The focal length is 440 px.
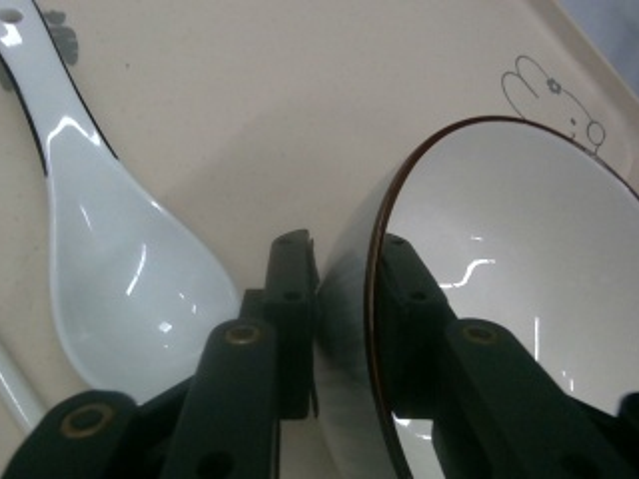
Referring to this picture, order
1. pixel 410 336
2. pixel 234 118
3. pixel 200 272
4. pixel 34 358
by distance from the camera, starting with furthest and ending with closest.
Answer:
1. pixel 234 118
2. pixel 200 272
3. pixel 34 358
4. pixel 410 336

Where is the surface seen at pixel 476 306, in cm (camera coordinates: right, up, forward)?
(5.9, -2.6, 16.8)

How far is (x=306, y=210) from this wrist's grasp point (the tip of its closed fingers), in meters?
0.044

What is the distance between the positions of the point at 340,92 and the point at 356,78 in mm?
13

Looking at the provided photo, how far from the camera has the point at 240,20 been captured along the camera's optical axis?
0.167 meters

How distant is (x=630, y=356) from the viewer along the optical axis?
6.04 inches

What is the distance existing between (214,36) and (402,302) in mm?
132

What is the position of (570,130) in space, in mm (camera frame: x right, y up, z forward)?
(138, 60, 247)

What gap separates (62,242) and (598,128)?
11.13 inches

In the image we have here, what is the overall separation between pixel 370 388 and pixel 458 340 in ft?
0.053

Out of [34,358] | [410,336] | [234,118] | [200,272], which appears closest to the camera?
[410,336]

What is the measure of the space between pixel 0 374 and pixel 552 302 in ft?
0.587

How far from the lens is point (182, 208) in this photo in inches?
5.26

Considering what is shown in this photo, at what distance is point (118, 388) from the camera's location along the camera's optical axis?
0.361ft

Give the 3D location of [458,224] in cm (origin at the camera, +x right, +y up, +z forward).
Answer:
(5.0, 0.5, 16.2)

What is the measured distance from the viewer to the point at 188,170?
0.138 m

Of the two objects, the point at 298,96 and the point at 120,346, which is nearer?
the point at 120,346

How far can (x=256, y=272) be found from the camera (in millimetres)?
138

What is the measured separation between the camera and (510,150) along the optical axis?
142mm

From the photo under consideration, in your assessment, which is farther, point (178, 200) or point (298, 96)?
point (298, 96)

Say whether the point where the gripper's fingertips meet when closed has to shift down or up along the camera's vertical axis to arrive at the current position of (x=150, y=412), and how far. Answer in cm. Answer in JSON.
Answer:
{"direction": "down", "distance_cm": 1.7}

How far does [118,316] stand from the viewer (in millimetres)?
115

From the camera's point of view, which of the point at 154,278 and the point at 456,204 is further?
the point at 456,204

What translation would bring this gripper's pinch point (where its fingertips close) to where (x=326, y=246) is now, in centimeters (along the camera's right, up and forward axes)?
(-0.1, 0.5, 3.9)

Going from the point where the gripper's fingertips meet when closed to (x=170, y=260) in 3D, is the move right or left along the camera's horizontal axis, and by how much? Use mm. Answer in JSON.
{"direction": "left", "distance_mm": 48}

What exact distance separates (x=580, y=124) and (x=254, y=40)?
194 mm

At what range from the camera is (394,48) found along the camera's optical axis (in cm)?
20.3
